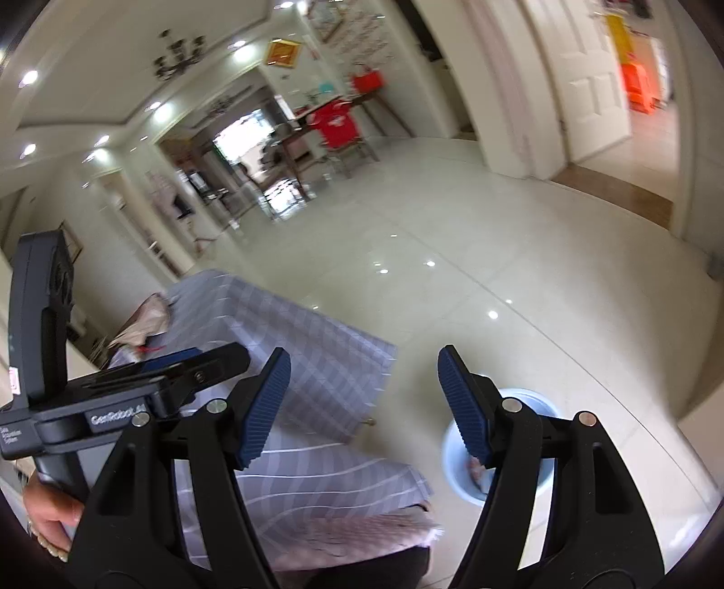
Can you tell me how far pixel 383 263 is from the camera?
4.624 ft

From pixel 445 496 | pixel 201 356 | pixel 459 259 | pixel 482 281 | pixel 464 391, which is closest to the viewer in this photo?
pixel 464 391

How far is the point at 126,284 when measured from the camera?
2.375m

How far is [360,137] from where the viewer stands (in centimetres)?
258.9

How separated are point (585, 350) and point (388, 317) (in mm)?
755

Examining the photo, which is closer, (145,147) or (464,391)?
(464,391)

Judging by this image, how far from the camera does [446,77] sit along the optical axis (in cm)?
203.6

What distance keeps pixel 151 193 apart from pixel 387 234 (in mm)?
3848

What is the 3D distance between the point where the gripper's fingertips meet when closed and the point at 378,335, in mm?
971

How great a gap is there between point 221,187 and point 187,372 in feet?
17.076

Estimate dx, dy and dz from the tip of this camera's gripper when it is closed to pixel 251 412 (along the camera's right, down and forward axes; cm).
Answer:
(-3.5, 0.4, -5.6)

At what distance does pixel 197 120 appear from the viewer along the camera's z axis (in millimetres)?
3658

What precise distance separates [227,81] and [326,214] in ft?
10.241

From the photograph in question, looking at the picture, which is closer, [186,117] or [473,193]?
[473,193]

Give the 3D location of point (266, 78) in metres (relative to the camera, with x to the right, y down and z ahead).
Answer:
(-1.508, -3.091, 3.293)

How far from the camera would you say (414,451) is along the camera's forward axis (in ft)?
2.248

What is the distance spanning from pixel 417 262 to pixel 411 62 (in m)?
1.929

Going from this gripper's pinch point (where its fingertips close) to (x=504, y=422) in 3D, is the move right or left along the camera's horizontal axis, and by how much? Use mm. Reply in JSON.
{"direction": "right", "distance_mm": 40}

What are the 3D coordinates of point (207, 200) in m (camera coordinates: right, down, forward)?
(-2.708, -1.344, 4.123)

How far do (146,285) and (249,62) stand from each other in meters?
3.500

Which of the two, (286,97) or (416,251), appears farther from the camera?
(286,97)

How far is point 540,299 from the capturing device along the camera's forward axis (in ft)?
2.700

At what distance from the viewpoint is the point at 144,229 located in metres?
3.058

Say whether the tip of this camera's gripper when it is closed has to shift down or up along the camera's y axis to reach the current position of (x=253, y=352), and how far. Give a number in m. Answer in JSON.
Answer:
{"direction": "down", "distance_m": 0.045}

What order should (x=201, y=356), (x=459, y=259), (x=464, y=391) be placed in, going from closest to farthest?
(x=464, y=391)
(x=201, y=356)
(x=459, y=259)

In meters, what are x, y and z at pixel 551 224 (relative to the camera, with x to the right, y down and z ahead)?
(0.824, -0.239, 1.015)

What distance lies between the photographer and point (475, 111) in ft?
4.222
